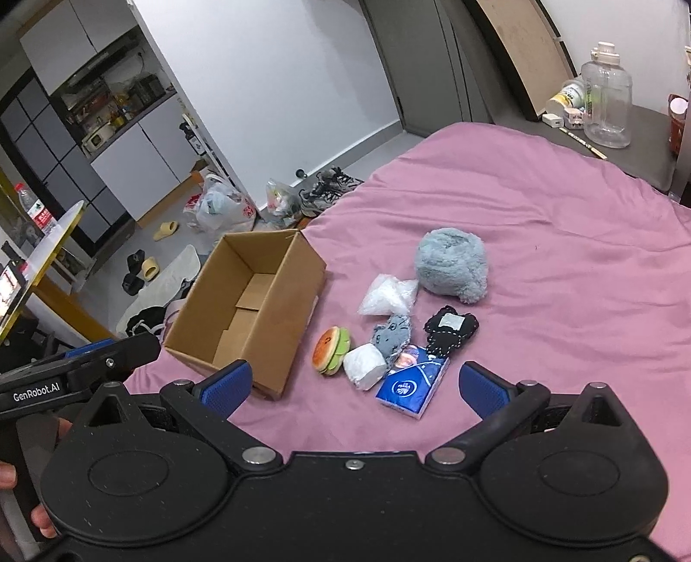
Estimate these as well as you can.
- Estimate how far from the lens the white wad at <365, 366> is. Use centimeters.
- 32.7 centimeters
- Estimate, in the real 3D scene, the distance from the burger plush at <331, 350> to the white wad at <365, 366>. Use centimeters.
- 4.6 centimeters
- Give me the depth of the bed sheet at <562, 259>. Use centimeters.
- 33.6 centimeters
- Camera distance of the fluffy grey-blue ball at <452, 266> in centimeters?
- 33.2 centimeters
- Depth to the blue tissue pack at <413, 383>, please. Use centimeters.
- 30.2 centimeters
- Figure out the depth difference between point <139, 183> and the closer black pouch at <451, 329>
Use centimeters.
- 162.8 centimeters
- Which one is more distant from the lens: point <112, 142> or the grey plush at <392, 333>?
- point <112, 142>
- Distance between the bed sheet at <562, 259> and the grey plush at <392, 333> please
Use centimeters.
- 23.0 centimeters
